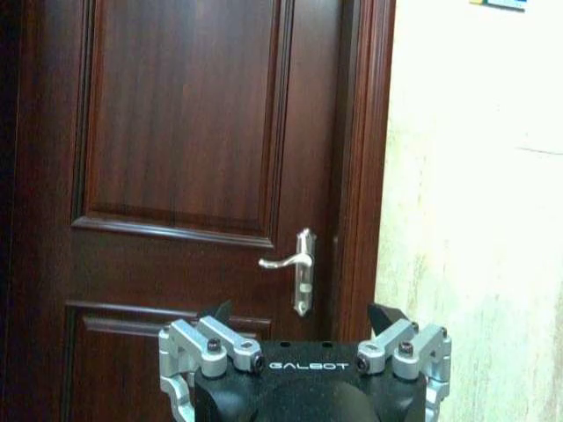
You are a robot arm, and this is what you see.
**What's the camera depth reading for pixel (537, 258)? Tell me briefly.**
Roughly 58 centimeters.

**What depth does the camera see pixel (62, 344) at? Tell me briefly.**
Roughly 59 centimeters from the viewpoint.

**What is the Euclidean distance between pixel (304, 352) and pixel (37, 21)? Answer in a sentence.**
I get 77 centimeters.

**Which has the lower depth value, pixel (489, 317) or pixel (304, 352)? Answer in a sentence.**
Pixel (304, 352) sits closer.

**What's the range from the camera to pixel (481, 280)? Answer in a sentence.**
It's roughly 57 centimeters from the lens.

